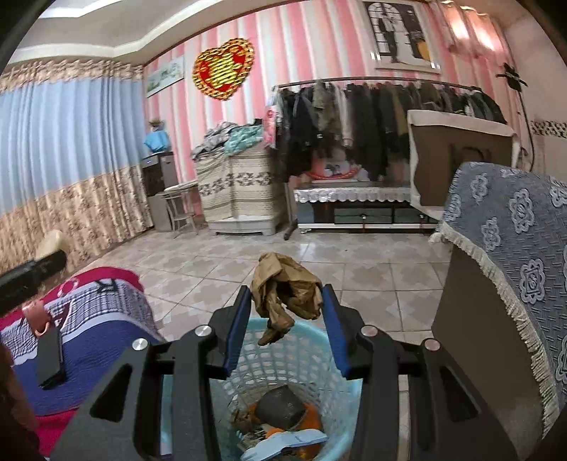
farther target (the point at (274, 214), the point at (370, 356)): The point at (274, 214).
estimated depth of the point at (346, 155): 1.93 m.
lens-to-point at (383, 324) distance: 0.84 m.
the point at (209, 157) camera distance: 1.85 m.
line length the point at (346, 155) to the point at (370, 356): 2.09 m.
